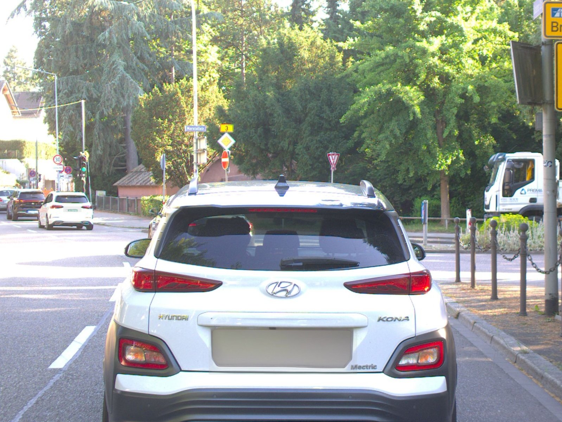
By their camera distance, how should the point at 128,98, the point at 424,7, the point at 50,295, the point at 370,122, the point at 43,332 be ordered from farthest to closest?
the point at 128,98 > the point at 370,122 > the point at 424,7 > the point at 50,295 > the point at 43,332

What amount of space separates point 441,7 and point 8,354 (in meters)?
40.9

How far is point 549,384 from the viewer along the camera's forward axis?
946 cm

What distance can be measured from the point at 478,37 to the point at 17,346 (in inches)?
1497

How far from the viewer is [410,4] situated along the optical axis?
47.5m

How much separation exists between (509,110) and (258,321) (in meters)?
48.9

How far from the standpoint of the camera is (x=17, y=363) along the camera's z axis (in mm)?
10500

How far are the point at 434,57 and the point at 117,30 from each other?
2972 centimetres

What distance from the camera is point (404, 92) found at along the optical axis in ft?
158

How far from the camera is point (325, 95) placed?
2000 inches

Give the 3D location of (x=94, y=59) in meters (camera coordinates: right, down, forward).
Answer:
(-11.98, -9.63, 77.49)

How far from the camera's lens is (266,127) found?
52.3 meters

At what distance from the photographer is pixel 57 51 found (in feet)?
254

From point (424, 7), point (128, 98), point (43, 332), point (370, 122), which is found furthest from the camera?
point (128, 98)

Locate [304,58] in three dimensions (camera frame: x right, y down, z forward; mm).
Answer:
(1019, -6589, 52513)

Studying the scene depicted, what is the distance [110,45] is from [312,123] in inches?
1202

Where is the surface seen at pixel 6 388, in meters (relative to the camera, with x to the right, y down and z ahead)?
(-2.08, 1.34, 9.18)

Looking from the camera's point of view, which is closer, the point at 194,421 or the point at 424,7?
the point at 194,421

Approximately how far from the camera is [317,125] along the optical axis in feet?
167

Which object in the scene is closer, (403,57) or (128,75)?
(403,57)

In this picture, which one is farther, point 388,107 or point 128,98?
point 128,98

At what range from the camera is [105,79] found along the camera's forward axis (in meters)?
77.3

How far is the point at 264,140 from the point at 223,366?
4666cm
